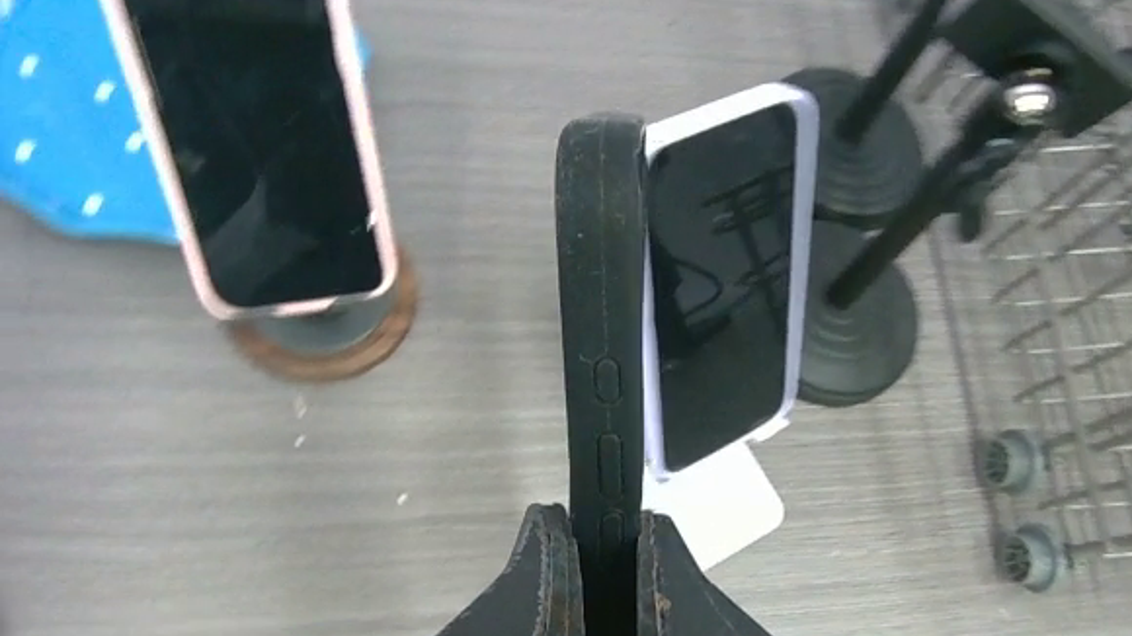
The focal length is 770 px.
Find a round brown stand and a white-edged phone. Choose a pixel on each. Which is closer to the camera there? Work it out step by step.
Round brown stand: at (348, 340), depth ≈ 36.7 cm
White-edged phone: at (237, 47), depth ≈ 26.4 cm
Compare the depths: 26.4 < 36.7
Closer to the camera: white-edged phone
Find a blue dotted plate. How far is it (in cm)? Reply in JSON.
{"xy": [75, 162], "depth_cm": 36.6}
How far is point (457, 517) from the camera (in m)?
0.361
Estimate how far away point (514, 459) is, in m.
0.375
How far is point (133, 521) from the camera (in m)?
0.332
